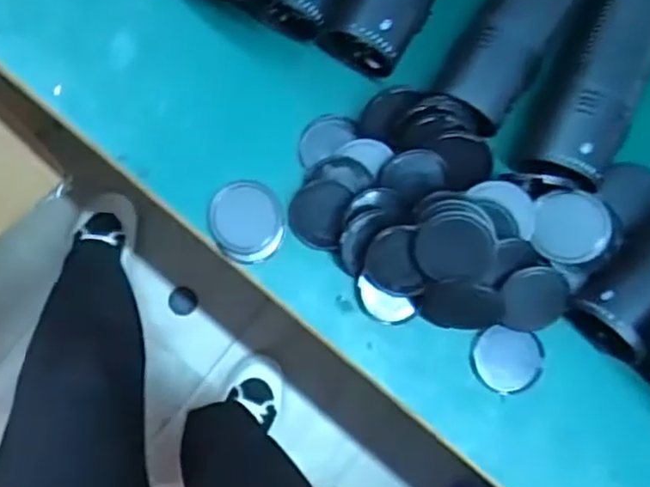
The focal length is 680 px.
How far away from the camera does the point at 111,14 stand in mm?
480

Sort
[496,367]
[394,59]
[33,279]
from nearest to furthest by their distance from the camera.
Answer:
[394,59], [496,367], [33,279]

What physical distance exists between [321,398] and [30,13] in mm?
906

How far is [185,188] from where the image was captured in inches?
18.84

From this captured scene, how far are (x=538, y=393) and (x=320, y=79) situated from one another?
10.74 inches

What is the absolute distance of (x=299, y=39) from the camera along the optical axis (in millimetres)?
492

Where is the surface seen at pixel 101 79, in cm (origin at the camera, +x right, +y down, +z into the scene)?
(-16.2, -11.9, 47.4)

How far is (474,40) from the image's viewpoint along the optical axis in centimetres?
48.0

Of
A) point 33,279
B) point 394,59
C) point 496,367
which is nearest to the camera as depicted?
point 394,59

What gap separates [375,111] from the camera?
0.48 meters

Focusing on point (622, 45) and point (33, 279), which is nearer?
point (622, 45)

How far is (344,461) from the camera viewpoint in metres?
1.25

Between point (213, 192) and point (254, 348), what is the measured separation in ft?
2.58

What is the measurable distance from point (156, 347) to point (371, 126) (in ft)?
2.71

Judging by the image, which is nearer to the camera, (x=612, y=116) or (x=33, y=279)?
(x=612, y=116)

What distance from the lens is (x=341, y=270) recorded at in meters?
0.49

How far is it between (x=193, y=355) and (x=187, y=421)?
114mm

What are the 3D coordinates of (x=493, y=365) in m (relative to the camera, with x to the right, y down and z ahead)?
(0.118, 0.087, 0.509)

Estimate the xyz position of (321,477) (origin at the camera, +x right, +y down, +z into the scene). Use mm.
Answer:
(-10, 419, 1247)

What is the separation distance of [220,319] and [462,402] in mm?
765

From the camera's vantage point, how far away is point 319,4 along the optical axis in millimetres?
454

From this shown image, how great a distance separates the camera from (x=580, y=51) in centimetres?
49.8

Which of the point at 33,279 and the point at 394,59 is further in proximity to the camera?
the point at 33,279
